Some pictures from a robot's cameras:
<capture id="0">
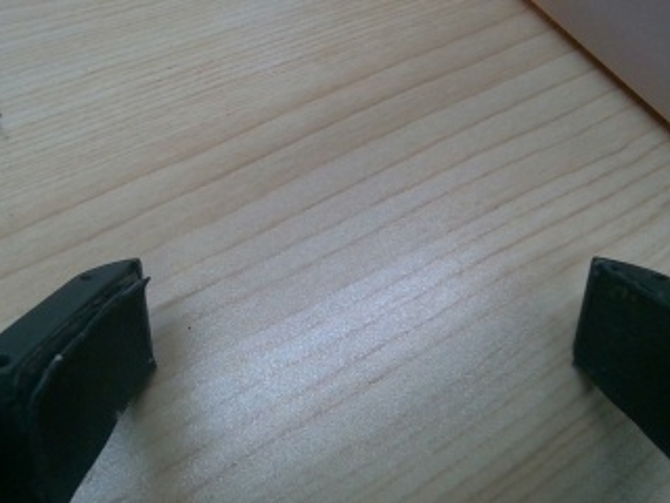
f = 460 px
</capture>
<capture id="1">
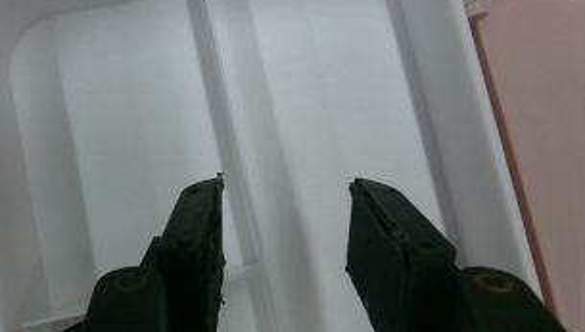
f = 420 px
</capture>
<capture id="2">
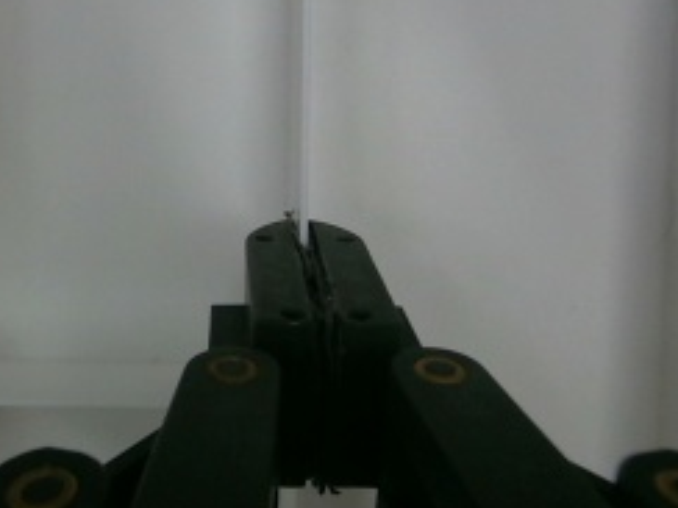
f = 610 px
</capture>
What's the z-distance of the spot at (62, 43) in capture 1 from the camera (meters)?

0.156 metres

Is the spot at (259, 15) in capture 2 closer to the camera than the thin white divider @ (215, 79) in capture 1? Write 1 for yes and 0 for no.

1

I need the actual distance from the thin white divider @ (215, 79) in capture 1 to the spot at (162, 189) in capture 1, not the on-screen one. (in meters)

0.050 metres

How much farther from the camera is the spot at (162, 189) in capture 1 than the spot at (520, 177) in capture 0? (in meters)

0.037 metres

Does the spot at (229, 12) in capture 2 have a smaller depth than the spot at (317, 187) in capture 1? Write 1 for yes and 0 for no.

1

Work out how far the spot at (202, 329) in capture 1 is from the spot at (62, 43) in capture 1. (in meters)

0.134 metres

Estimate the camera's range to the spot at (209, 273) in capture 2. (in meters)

0.138 metres

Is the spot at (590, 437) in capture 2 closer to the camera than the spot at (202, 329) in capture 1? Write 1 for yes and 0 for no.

0

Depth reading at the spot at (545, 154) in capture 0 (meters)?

0.130 metres

